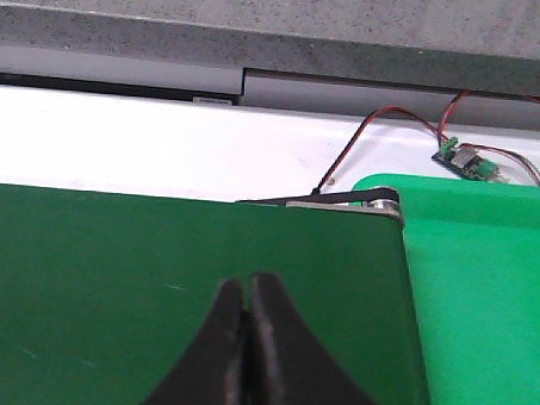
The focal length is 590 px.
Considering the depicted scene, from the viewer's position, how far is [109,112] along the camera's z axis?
53.6 centimetres

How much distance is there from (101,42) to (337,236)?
27.5 centimetres

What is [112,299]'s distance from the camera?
332mm

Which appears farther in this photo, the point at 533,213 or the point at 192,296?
the point at 533,213

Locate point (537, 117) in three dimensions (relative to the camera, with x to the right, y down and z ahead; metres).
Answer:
(0.255, -0.082, 0.574)

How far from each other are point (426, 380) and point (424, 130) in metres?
0.299

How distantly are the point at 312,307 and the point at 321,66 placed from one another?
0.246m

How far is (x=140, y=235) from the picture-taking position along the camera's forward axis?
36.3 centimetres

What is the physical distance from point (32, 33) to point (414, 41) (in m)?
0.328

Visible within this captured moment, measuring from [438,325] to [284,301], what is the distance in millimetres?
344

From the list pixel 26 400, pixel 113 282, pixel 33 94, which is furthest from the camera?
pixel 33 94

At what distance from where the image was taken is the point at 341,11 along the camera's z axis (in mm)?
522

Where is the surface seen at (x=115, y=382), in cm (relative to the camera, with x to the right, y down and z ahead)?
(-7.8, 9.1, 30.1)

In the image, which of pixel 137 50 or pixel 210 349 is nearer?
pixel 210 349

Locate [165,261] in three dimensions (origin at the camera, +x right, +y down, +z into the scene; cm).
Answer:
(-6.3, 3.5, 35.3)

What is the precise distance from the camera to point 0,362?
30.1 centimetres

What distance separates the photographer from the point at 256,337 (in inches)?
3.52

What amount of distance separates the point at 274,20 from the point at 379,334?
28.8 centimetres

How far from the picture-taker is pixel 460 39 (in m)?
0.508

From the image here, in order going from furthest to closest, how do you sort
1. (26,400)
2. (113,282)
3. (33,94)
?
(33,94) > (113,282) > (26,400)

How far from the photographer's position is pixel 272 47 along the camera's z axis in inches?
19.60

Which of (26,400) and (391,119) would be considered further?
(391,119)

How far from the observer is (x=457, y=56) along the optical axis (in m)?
0.498
